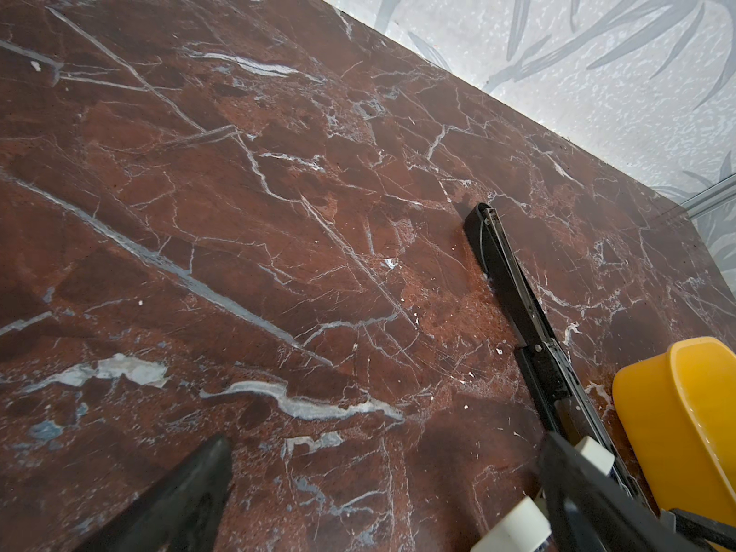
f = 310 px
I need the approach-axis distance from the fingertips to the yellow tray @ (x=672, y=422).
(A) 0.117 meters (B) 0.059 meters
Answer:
A
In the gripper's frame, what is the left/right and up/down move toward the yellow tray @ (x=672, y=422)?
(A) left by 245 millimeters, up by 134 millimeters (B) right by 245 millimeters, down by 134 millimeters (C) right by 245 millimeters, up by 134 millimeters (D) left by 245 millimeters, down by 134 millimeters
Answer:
B
